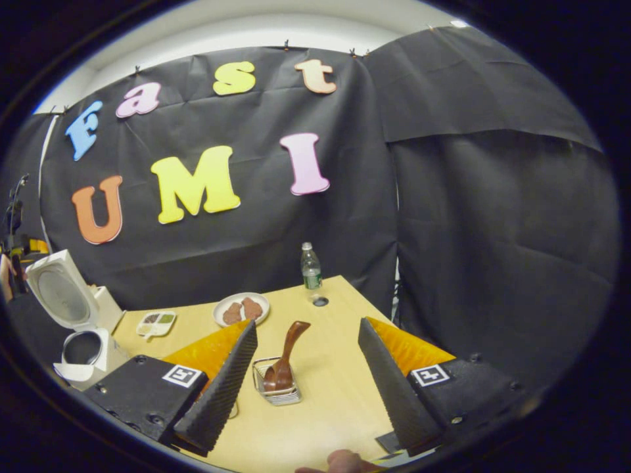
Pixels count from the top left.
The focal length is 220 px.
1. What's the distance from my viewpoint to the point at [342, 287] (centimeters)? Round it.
Around 76 cm.
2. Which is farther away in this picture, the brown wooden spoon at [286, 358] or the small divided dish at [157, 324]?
The small divided dish, it's more distant.
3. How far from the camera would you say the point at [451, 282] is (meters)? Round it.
It's about 0.75 m away.
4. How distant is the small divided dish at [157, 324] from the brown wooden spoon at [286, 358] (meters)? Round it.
About 0.56 m, straight-line.
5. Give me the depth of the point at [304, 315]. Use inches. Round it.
It's 24 in away.
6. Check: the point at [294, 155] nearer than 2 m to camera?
yes
